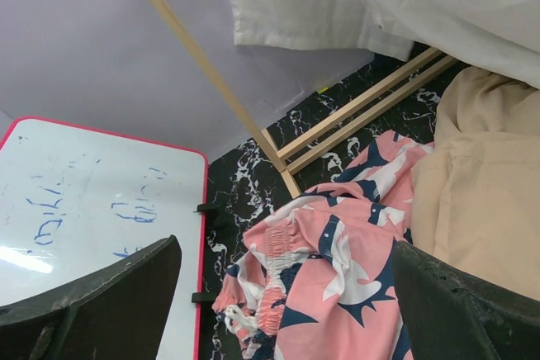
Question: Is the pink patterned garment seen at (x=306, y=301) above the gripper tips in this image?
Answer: No.

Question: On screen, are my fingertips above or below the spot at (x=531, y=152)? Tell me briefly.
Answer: The fingertips appear below the spot at (x=531, y=152) in the picture.

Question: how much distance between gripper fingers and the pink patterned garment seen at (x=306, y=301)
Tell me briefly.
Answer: I estimate 203 mm.

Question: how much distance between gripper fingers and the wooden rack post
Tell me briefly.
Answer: I estimate 402 mm.

